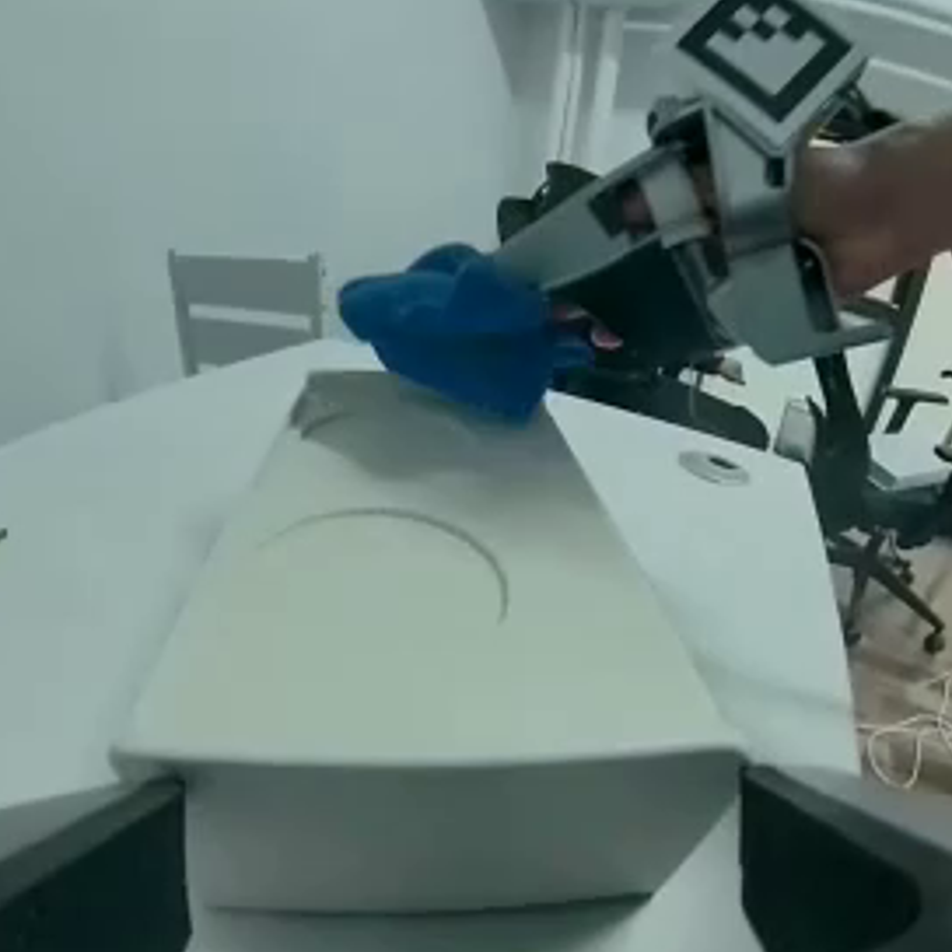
- breadth of the cloth: 66 mm
- true distance the cloth at pixel x=460, y=330 to the box at pixel x=435, y=638: 153 mm
- the cloth real-world length: 99 mm
